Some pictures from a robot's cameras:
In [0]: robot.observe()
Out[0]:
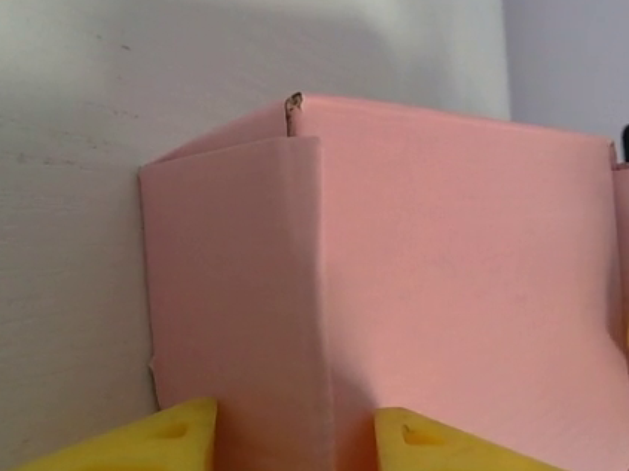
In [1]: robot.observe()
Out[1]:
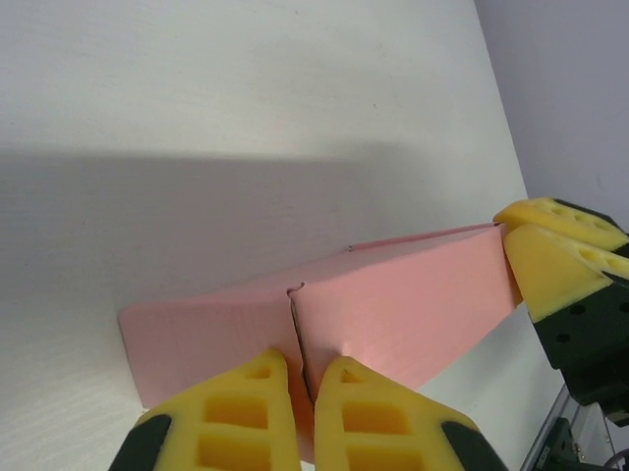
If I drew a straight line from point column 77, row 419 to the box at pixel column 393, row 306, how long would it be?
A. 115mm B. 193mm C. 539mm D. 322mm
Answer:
A
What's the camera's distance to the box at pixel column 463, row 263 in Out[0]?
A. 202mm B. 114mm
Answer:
B
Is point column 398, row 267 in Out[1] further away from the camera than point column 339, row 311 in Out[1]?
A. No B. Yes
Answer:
B
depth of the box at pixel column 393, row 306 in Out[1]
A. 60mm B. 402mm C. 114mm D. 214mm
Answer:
C
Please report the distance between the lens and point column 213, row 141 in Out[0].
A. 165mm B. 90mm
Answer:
B
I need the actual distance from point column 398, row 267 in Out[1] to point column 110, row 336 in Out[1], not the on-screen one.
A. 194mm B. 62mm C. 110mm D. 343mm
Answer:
C
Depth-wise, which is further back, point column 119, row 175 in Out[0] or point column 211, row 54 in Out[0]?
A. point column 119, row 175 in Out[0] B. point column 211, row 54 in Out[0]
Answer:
B
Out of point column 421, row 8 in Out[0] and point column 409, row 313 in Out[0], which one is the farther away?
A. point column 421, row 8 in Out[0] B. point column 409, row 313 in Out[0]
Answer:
A
